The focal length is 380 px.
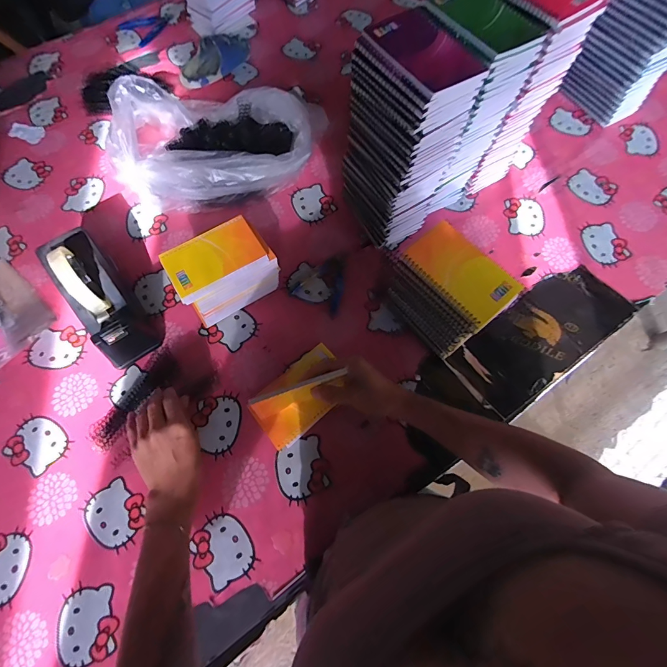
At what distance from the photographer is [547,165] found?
0.76m

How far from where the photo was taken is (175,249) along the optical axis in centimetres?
52.0

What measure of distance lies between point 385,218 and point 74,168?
626 mm

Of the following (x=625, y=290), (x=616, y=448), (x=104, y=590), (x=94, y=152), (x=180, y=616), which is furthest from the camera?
(x=616, y=448)

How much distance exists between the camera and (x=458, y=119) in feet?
1.56

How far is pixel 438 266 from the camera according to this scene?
1.545 feet

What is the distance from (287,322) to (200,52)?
670 mm

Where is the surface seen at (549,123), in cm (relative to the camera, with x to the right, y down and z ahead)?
(44.5, -43.5, 79.3)

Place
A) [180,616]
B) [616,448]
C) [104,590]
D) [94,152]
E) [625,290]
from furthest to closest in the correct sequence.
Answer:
[616,448]
[94,152]
[625,290]
[104,590]
[180,616]

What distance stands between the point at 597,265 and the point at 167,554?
2.541ft

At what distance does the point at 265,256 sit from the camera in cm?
52.8

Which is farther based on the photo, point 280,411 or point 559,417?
point 559,417

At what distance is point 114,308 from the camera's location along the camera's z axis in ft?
1.75

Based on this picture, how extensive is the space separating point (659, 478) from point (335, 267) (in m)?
1.56

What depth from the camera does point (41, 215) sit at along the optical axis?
0.68 meters

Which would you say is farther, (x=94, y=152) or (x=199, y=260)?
(x=94, y=152)

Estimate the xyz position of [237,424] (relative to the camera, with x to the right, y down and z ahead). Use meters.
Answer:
(-0.141, 0.133, 0.548)

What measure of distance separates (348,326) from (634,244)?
21.27 inches

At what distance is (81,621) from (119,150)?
688 millimetres

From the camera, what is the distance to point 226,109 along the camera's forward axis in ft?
2.37

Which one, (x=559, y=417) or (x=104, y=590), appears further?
(x=559, y=417)

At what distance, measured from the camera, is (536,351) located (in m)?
0.60

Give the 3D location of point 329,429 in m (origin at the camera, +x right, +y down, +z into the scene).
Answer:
(-0.007, 0.138, 0.543)
